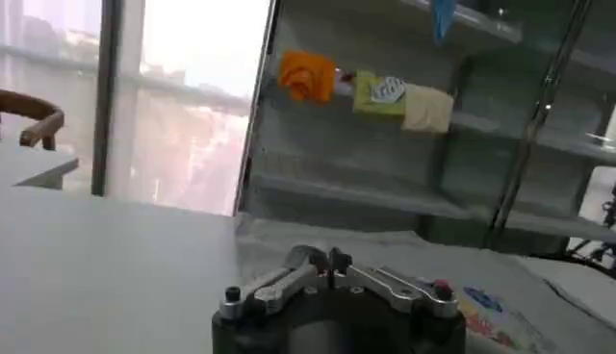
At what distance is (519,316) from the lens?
0.453m

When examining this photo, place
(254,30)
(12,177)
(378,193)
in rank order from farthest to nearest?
(254,30), (378,193), (12,177)

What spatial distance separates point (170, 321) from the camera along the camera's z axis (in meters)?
0.295

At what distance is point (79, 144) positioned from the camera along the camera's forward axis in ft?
5.067

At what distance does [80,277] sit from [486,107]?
1.612 metres

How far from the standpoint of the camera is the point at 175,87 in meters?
1.543

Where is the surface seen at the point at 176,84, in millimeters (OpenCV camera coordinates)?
(-645, -472, 1541)

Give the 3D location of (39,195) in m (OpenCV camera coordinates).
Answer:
(-0.398, 0.022, 0.466)

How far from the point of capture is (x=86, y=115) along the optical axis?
4.977 ft

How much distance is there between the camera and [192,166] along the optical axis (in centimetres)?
164.8

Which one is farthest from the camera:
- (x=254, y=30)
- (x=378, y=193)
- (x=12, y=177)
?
(x=254, y=30)

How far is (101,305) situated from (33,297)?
56 millimetres

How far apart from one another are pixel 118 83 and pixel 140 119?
7.43 inches

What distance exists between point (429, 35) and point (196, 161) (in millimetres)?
1257

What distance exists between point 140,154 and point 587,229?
2.257 meters

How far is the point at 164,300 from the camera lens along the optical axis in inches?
12.59

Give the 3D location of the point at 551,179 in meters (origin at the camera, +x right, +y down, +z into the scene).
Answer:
(1.370, -0.009, 1.783)

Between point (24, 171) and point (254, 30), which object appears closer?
point (24, 171)

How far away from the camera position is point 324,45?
1.412 metres

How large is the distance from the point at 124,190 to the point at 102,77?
0.559m

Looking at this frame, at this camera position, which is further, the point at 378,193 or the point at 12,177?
the point at 378,193

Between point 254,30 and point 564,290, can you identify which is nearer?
point 564,290

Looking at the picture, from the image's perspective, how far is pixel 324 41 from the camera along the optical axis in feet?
4.616
